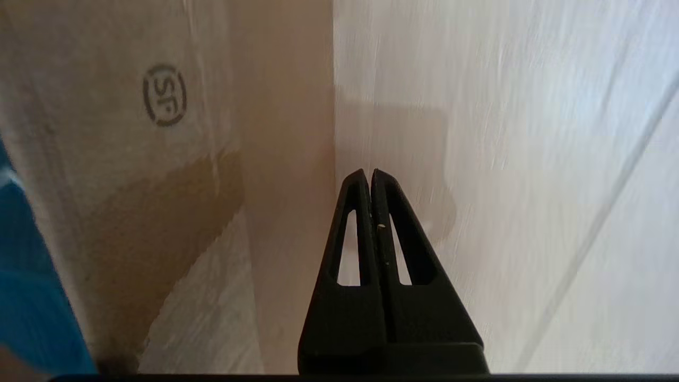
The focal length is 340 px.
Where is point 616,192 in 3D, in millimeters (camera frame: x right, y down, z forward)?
(114, -1, 139)

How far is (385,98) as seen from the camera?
14.5 cm

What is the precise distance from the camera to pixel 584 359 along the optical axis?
18.2cm

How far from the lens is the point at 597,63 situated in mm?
120

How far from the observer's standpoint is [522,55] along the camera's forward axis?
0.408 ft

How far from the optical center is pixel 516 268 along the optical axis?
0.17 metres

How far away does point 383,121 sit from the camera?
150 millimetres

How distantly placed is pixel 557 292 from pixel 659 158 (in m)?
0.07

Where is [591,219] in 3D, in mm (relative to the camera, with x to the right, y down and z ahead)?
(109, 11, 146)

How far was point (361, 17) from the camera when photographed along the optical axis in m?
0.13

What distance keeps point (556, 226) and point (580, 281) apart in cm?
3.4

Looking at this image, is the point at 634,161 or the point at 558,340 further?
the point at 558,340

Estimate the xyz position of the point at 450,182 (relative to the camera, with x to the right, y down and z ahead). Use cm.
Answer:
(5.0, -0.5, 15.4)

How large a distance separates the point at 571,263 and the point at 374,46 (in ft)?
0.44

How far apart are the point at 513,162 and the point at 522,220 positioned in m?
0.03

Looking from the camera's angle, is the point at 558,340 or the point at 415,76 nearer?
the point at 415,76

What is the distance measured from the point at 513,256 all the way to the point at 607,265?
0.131 ft

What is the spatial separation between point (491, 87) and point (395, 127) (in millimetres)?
41

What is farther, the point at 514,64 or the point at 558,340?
the point at 558,340

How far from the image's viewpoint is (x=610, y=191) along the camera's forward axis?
0.457 ft

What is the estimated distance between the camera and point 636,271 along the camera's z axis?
15.3 cm
